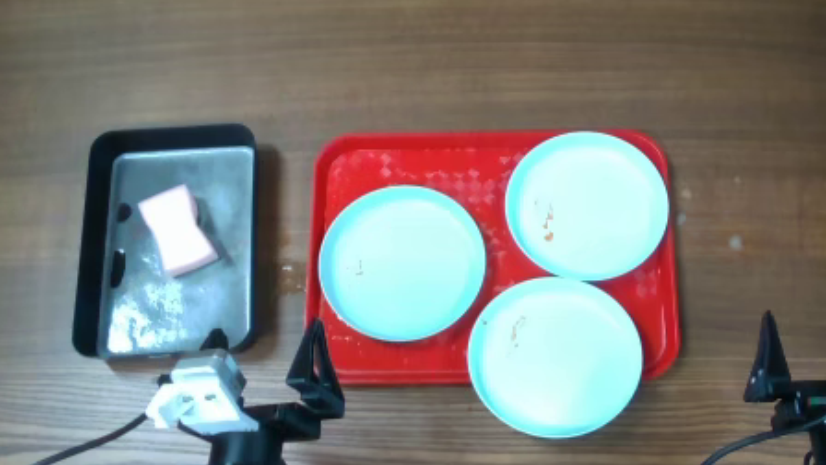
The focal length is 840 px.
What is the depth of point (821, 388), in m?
0.685
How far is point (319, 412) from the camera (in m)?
0.733
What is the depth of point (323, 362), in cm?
74.0
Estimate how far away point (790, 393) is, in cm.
69.5
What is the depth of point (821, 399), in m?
0.682
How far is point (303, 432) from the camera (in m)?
0.718
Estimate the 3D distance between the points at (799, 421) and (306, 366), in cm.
41.3
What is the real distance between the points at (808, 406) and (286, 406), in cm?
42.3
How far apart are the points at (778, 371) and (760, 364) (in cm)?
5.1
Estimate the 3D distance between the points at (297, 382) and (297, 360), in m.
0.025
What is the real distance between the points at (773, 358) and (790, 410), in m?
0.044
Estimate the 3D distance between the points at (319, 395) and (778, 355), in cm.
38.5
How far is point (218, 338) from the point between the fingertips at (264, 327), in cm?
4.8
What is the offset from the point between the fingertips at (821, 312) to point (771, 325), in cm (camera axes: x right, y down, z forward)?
-5.1, 1.1, -2.0
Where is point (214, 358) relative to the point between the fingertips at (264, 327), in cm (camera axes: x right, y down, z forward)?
-4.8, 2.9, 0.9
